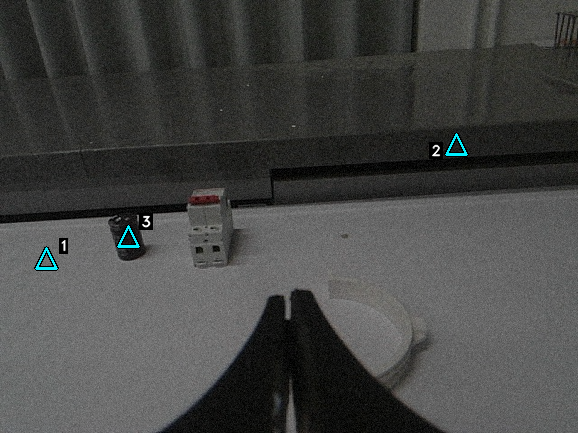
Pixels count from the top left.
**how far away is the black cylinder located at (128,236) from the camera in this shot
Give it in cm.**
48.4 cm

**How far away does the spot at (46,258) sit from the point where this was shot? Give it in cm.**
51.4 cm

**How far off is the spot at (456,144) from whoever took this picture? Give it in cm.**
53.4 cm

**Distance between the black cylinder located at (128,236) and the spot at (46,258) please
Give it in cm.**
11.1 cm

